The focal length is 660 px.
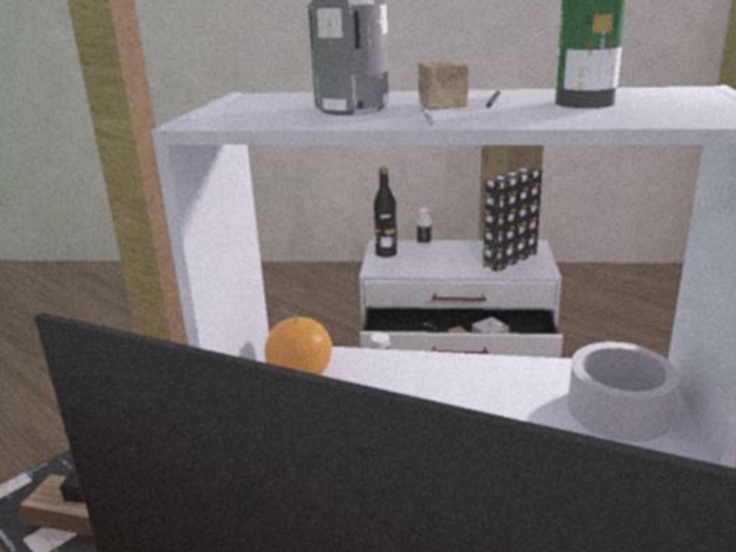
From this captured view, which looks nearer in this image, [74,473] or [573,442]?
[573,442]

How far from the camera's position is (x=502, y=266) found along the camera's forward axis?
206.4cm

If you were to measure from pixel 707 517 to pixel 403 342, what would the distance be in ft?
5.28

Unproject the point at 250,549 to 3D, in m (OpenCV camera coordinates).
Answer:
(-0.096, 0.224, 0.544)

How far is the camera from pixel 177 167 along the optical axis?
1.766ft

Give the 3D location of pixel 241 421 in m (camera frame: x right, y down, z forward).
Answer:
(-0.092, 0.107, 0.485)

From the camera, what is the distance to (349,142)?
0.49m

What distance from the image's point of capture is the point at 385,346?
1089 millimetres

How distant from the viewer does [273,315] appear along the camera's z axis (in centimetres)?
292.2

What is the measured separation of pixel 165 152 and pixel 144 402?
0.653 ft

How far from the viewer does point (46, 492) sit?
3.178 ft

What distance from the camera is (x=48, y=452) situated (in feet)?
7.00

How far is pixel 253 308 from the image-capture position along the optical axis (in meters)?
0.73

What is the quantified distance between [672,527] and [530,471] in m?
0.08

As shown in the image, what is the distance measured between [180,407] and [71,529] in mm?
574

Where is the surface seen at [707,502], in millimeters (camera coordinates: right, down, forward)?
(181, 121, 355)

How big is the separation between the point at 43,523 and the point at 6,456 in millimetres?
1381

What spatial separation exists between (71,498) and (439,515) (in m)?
0.70

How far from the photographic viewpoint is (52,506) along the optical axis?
0.94 metres
